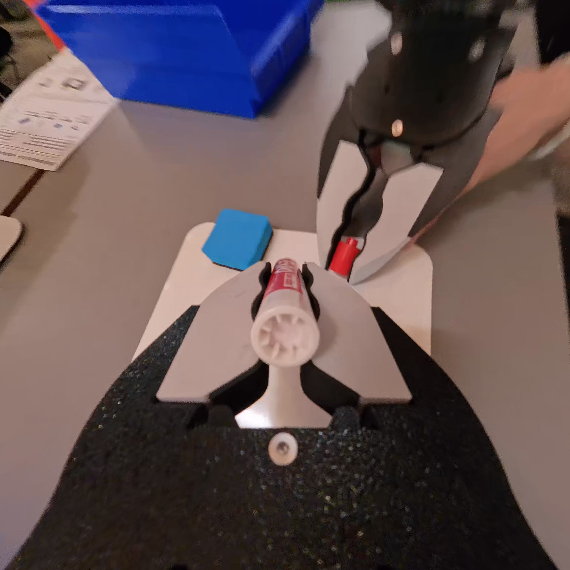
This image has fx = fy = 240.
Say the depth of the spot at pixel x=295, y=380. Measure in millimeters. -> It's about 179 millimeters away.
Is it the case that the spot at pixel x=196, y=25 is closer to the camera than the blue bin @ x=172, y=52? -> yes
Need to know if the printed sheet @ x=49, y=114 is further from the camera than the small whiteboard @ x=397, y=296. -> yes
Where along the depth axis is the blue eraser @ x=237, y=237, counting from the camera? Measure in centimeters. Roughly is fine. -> Somewhere near 21 centimeters.
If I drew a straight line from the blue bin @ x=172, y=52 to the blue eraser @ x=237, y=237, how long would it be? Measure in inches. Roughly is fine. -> The distance is about 9 inches.
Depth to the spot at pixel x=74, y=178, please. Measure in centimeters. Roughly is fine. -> Depth: 32 centimeters.
